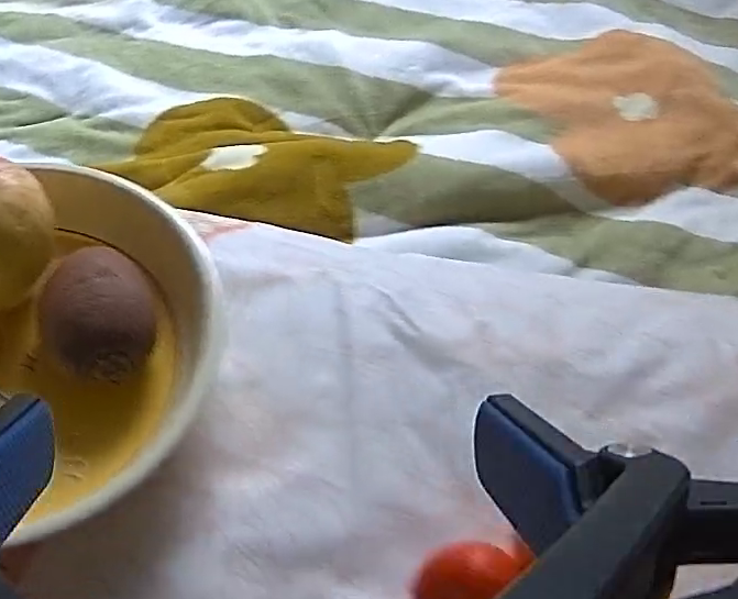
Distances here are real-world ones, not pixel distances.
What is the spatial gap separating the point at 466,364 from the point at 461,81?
20.96 inches

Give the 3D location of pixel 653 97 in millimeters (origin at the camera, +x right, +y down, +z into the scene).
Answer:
(303, -203, 806)

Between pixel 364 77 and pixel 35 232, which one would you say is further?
pixel 364 77

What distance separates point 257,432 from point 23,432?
0.210 m

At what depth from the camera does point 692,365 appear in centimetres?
36.2

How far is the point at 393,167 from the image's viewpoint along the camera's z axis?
693 millimetres

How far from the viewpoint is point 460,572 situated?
26.3cm

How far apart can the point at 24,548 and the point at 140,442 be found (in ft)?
0.202

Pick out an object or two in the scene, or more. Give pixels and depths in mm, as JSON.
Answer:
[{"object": "orange fruit", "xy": [463, 583], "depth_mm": 261}]

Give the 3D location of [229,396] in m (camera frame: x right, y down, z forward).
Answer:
(-0.057, 0.040, 0.333)

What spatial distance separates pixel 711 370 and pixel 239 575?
0.752 ft

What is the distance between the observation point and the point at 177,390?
1.002 ft

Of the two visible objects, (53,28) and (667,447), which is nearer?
(667,447)

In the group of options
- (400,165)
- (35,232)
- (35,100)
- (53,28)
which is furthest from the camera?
(53,28)

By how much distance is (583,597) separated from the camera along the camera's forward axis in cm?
7.0

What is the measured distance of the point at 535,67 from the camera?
0.839m

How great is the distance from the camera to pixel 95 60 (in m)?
0.808

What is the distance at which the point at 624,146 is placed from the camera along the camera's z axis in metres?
0.751
